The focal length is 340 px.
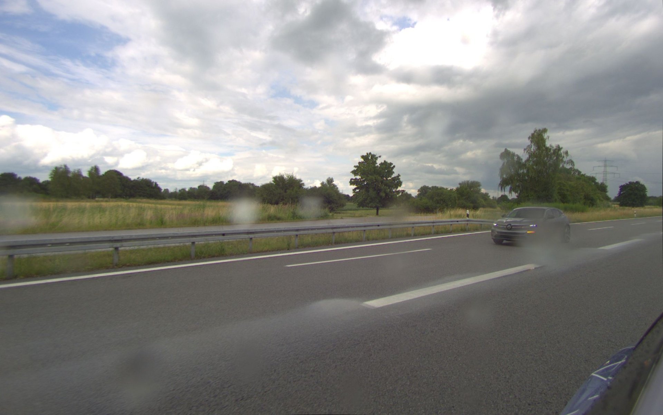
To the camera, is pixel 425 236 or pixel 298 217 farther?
pixel 298 217

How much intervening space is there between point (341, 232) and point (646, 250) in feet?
38.9

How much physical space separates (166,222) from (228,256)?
11226 mm

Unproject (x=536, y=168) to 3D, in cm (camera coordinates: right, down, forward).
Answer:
(4381, -706, 7171)

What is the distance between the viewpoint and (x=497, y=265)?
8.38 m

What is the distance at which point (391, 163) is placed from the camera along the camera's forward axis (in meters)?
52.7

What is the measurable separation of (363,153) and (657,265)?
44717 millimetres

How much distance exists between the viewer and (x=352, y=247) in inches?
485

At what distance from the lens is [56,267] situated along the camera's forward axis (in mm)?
8024

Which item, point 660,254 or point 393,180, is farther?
point 393,180

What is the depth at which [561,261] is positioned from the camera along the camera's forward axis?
915 cm

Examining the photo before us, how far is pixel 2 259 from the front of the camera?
869 centimetres

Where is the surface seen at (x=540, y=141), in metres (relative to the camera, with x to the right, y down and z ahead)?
(44.43, -12.34, 71.35)

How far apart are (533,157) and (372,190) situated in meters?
47.9

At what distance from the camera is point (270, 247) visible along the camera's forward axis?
40.1 feet

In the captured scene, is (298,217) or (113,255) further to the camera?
(298,217)

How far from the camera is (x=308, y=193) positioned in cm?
6591

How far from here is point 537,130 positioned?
71723 mm

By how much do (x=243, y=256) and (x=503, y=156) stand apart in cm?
8037

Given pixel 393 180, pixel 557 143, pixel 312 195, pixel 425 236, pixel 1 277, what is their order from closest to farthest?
pixel 1 277 < pixel 425 236 < pixel 393 180 < pixel 312 195 < pixel 557 143

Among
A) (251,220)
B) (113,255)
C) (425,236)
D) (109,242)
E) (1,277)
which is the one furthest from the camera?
(251,220)

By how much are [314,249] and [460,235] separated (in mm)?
9035

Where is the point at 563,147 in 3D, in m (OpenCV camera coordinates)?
(49.87, -11.30, 72.40)
